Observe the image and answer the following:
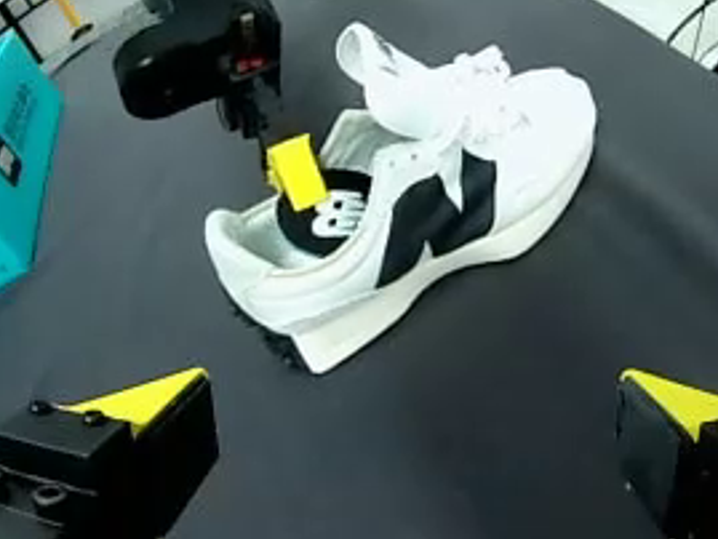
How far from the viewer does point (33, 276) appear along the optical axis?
22.31 inches

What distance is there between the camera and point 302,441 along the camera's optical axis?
13.85 inches

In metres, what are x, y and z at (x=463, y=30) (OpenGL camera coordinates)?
(0.108, 0.250, -0.548)

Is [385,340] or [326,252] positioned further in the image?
[385,340]

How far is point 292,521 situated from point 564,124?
319 mm

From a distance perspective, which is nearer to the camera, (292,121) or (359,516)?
(359,516)

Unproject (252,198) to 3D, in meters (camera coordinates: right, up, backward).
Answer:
(-0.098, 0.062, -0.505)

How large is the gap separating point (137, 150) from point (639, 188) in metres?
0.547

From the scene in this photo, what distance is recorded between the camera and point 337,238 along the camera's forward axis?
33.0 centimetres

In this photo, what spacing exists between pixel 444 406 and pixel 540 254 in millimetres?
122

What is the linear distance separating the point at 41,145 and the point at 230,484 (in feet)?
1.941

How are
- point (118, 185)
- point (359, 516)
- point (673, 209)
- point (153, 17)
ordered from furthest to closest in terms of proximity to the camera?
point (153, 17), point (118, 185), point (673, 209), point (359, 516)

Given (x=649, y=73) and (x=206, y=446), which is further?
(x=649, y=73)

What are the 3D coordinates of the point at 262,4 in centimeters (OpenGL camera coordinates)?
(-6.6, 17.0, -33.4)

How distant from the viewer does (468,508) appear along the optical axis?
29.2 centimetres

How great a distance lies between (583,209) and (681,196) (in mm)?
73

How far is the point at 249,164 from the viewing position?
1.764 feet

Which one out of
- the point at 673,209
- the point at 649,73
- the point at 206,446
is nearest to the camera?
the point at 206,446

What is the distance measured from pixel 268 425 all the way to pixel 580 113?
307 millimetres

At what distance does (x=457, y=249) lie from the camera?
1.188 feet

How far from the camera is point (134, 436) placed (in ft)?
0.269

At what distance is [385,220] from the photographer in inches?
12.64

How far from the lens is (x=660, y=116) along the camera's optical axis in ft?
1.284
